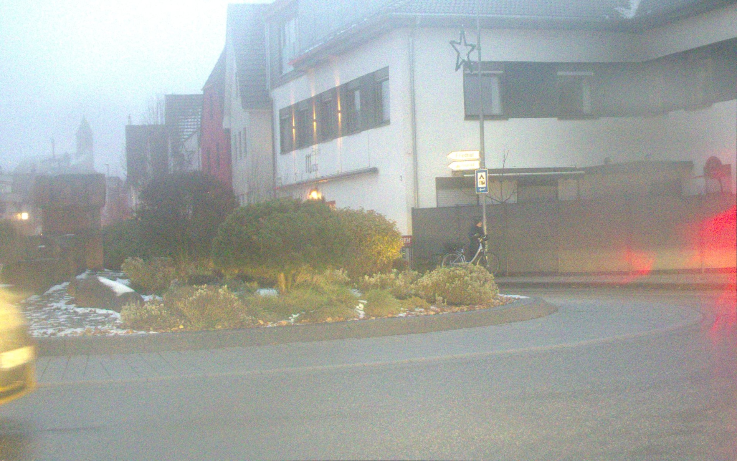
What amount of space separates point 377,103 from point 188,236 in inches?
965

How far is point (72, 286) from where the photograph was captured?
57.0 ft

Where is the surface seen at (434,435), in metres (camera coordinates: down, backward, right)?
(1.37, -8.62, 0.45)

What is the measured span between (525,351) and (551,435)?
4373mm

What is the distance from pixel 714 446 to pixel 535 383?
9.29 feet

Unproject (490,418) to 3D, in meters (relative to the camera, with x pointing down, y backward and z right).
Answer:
(1.34, -9.18, 0.87)

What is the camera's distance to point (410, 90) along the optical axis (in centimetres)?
3844

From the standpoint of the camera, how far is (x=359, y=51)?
42783mm

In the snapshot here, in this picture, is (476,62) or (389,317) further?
(476,62)

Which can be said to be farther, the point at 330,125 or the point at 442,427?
the point at 330,125

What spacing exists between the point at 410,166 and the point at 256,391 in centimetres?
2828

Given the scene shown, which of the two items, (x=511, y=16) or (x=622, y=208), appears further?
(x=511, y=16)

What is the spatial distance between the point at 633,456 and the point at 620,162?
3307 centimetres

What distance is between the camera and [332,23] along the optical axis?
47.6 m

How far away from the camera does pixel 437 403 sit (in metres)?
9.99

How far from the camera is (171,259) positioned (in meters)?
17.6

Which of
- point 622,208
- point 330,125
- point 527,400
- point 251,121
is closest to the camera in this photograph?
point 527,400

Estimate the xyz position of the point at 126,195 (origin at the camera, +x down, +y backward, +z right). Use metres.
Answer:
(-0.45, -19.68, -3.58)

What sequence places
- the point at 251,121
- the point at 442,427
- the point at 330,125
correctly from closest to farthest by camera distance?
1. the point at 442,427
2. the point at 330,125
3. the point at 251,121

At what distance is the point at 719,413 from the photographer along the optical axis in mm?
9348

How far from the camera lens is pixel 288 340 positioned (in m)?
13.7

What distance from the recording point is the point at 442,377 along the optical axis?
11324 millimetres

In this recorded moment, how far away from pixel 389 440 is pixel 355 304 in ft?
23.4
